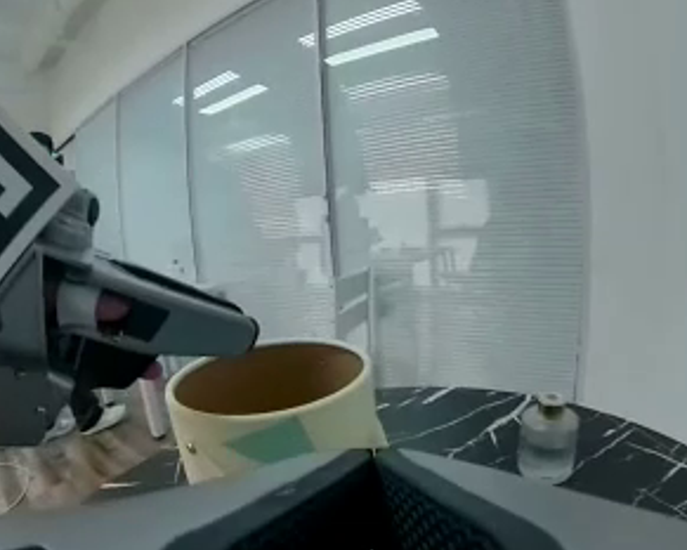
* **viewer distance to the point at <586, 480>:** 32.3 centimetres
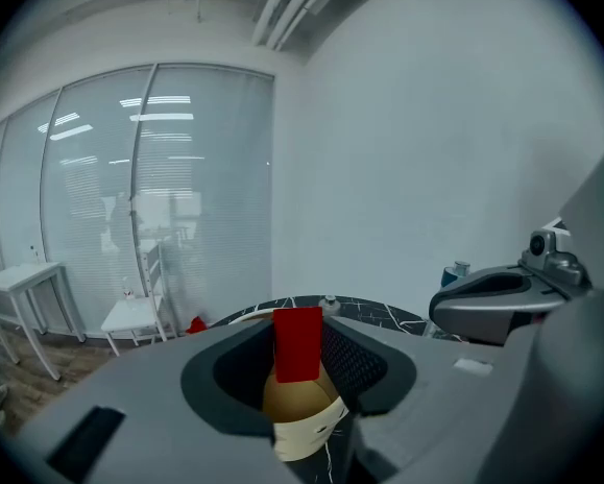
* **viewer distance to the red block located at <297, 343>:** 10.3 centimetres
